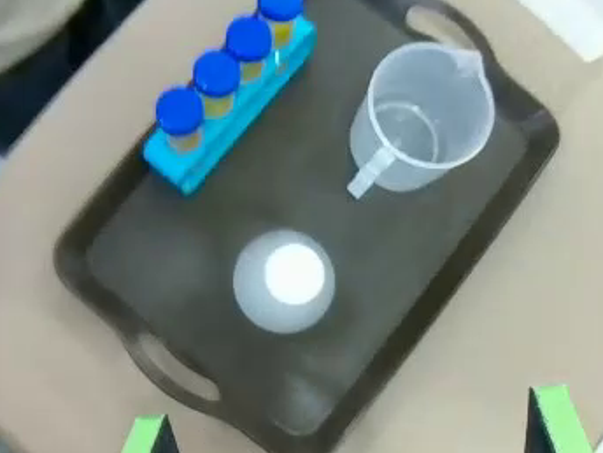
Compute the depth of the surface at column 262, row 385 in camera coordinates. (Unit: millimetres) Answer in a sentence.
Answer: The distance between the camera and the surface at column 262, row 385 comes out to 527 mm.
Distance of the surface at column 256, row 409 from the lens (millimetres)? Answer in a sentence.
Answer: The estimated depth of the surface at column 256, row 409 from the camera is 523 mm.
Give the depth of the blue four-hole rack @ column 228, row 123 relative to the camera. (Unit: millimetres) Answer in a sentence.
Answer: The z-distance from the camera to the blue four-hole rack @ column 228, row 123 is 498 mm.
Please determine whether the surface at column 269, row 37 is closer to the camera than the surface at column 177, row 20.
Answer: Yes
